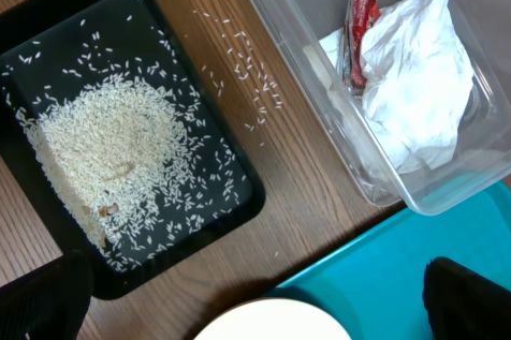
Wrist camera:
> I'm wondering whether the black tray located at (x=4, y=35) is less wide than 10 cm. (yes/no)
No
